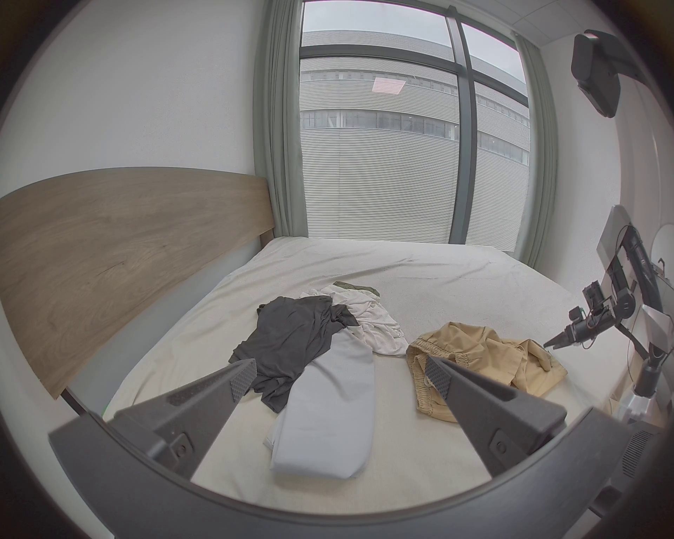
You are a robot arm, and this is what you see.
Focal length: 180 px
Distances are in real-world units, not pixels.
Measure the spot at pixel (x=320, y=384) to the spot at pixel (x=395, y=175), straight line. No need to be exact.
About 1.5 m.

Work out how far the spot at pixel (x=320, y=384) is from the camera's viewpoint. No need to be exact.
About 0.3 m.

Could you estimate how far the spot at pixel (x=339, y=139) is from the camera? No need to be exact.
About 1.3 m.

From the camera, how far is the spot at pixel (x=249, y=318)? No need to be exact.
About 0.5 m.

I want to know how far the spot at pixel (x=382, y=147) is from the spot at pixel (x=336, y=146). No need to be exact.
About 0.4 m.

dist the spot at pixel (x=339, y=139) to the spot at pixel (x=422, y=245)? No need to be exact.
About 1.1 m.

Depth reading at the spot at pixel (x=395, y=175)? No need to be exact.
About 1.4 m.

